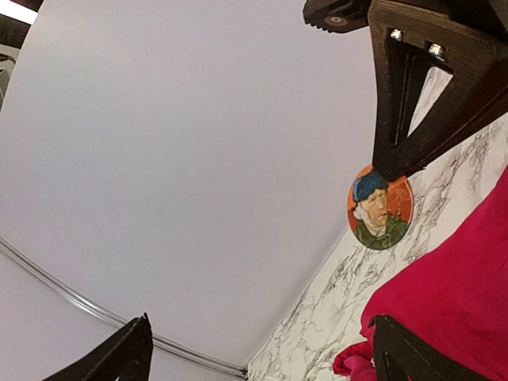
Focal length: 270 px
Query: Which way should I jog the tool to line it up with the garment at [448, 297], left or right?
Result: Right
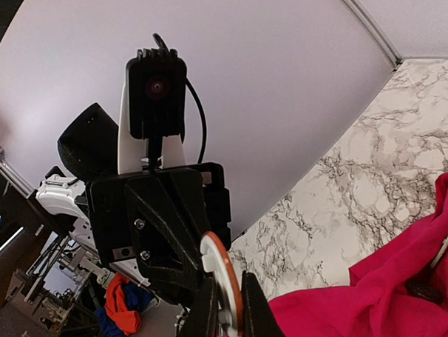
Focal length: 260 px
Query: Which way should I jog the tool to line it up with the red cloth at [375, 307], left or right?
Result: Right
